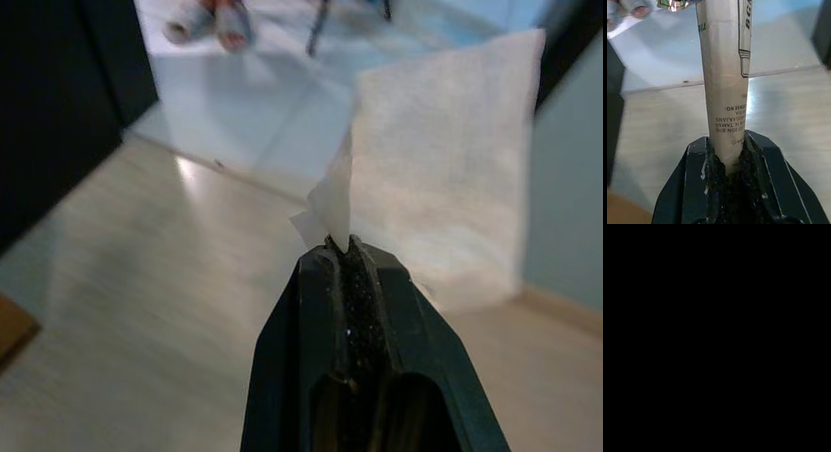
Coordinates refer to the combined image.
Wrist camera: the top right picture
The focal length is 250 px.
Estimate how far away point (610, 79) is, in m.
0.900
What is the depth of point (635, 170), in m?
0.830
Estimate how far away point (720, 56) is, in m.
0.072
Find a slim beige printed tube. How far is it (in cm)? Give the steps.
Location: (725, 62)
Edge pixels: (703, 72), (748, 73)
Size in pixels = √((748 − 703)² + (73 − 72)²) = 45 px
Physical size ≈ 1.4 cm
Depth = focal length × physical size / size in pixels = 250 × 1.4 / 45 = 7.8 cm
